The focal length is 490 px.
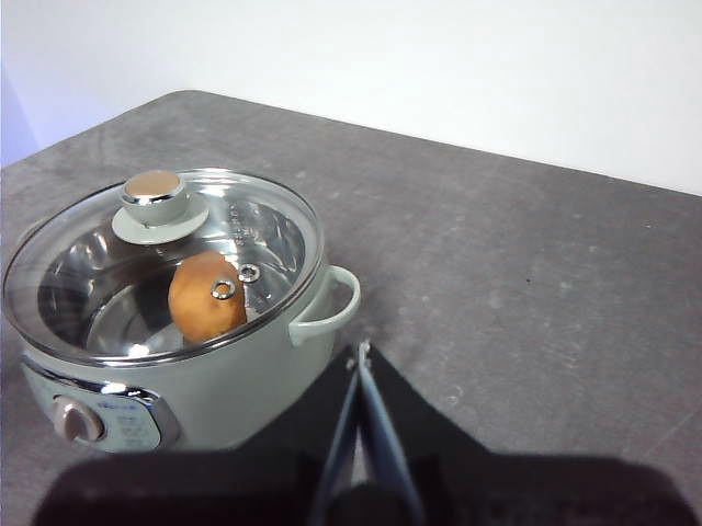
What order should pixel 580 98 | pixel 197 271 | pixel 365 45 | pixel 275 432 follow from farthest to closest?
pixel 365 45, pixel 580 98, pixel 197 271, pixel 275 432

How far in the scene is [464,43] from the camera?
0.74 metres

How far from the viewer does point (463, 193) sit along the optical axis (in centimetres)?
70.9

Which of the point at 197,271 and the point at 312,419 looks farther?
the point at 197,271

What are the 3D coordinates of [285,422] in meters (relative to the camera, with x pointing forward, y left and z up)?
(0.088, 0.013, -0.029)

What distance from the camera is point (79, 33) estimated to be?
110.1cm

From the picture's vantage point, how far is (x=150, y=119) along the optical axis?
3.031 feet

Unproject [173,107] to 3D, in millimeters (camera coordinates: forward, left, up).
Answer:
(967, 362, 300)

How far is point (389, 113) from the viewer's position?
86.3 cm

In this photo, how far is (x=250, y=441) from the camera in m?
0.08

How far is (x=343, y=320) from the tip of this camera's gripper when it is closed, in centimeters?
22.4

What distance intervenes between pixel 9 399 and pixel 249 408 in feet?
0.82

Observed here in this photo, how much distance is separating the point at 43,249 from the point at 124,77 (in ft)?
2.80

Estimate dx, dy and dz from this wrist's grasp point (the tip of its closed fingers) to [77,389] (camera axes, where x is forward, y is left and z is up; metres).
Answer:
(0.187, 0.182, -0.057)

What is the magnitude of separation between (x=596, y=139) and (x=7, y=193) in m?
0.86

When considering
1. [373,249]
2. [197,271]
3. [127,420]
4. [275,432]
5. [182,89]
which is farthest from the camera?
[182,89]

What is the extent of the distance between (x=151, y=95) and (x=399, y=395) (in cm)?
117.4

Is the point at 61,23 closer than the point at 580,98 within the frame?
No

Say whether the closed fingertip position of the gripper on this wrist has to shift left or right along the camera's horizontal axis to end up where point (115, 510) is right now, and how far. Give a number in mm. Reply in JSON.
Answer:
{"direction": "left", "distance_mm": 26}

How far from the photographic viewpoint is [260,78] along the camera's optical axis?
948 mm

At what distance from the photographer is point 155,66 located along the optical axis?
3.438 ft

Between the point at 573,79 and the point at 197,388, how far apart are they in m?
0.65

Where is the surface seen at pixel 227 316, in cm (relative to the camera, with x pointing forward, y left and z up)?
(39.9, 10.6, -4.4)

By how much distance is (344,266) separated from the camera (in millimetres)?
586

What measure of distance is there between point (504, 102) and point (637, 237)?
0.28 meters

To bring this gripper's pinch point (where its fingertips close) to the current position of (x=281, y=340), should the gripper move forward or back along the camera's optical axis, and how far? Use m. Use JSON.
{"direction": "forward", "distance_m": 0.220}

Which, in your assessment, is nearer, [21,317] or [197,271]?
[21,317]
